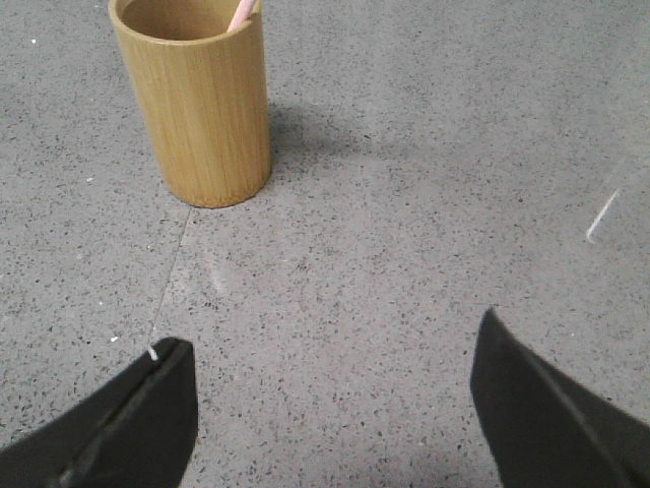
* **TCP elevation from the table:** 17cm
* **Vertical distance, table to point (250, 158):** 4cm
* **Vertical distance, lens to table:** 28cm
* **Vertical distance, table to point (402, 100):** 0cm
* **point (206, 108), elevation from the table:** 9cm
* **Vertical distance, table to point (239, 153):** 5cm
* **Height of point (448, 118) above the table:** 0cm
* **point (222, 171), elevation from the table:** 4cm
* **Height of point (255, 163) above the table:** 3cm
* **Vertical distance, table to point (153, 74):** 11cm
